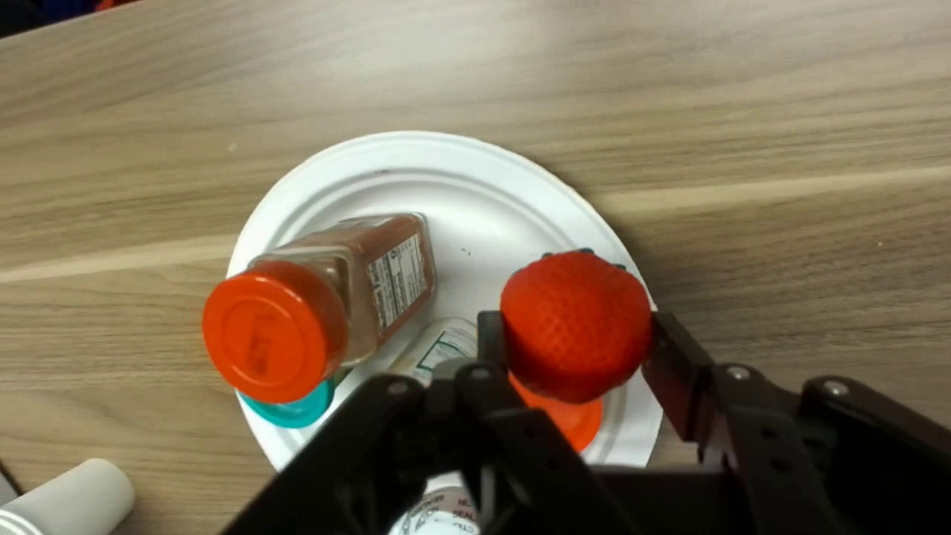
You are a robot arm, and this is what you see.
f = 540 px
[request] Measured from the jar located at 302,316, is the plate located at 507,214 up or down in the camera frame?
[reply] up
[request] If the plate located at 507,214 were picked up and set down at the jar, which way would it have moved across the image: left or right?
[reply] left
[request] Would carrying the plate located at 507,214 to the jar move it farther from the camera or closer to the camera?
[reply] closer
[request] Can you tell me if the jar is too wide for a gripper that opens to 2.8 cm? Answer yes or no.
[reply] yes
